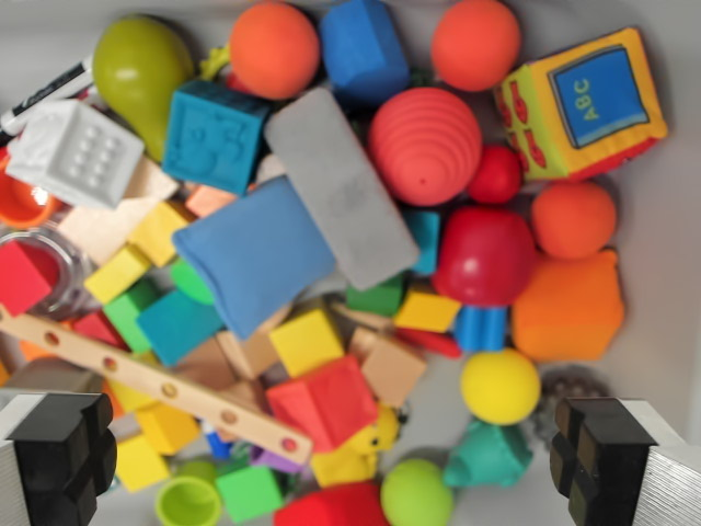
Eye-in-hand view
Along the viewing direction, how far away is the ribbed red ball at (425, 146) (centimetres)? Roughly 35.6 cm.
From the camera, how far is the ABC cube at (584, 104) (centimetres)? Close to 34.9 cm.
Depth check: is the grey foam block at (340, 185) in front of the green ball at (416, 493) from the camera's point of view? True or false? True.
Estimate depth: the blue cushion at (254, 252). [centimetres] Estimated at 37.3 cm.
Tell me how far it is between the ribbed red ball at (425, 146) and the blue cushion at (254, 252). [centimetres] Straight line: 12.4 cm.
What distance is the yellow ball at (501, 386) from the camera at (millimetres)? I'd estimate 422 mm.
